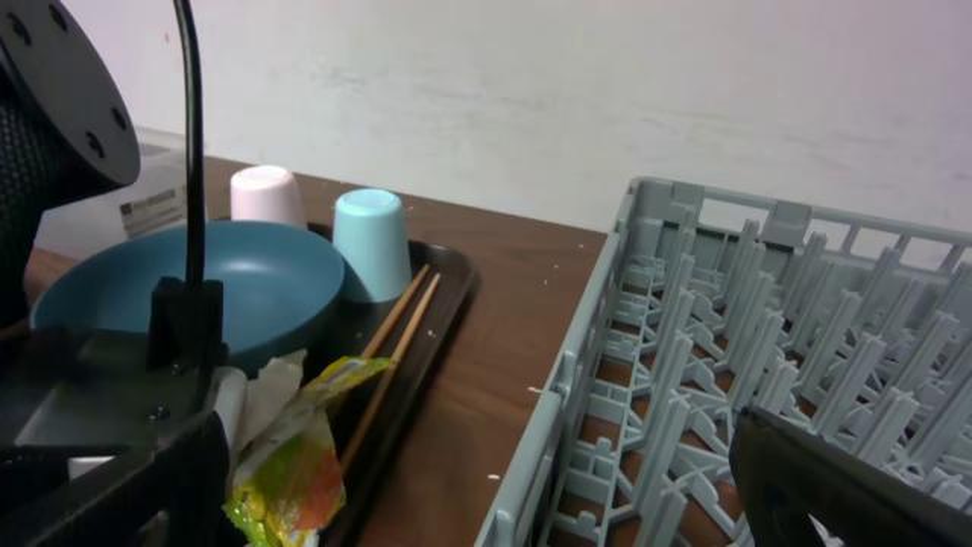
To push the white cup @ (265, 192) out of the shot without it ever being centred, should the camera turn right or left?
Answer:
right
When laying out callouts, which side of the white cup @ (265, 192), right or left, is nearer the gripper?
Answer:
right
